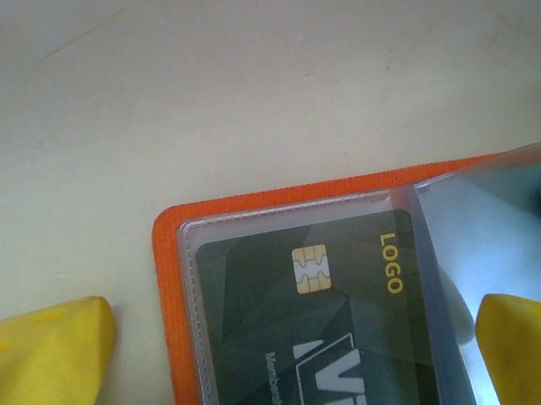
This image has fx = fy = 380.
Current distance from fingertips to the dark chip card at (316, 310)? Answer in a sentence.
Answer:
The distance separating the dark chip card at (316, 310) from the fingertips is 0.008m.
